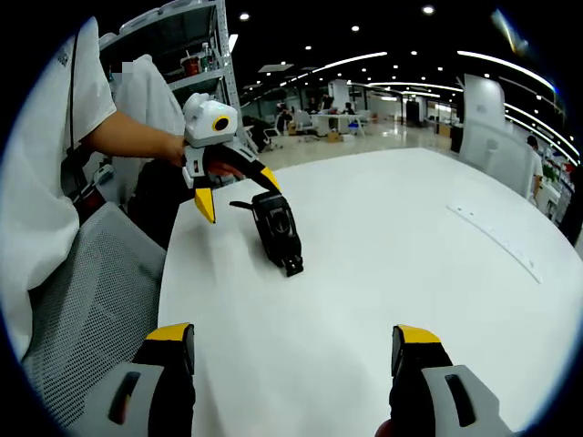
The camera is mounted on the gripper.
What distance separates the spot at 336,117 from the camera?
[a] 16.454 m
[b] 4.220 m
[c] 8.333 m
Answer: [b] 4.220 m
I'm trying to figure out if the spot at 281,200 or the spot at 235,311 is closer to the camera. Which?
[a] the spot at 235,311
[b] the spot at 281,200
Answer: [a] the spot at 235,311
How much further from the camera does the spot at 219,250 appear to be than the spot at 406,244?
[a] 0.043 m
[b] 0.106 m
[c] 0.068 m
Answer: [c] 0.068 m
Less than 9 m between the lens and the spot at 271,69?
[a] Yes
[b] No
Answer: [a] Yes
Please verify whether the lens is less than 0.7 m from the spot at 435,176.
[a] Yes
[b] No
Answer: [a] Yes
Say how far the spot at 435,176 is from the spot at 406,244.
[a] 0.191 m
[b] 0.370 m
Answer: [b] 0.370 m
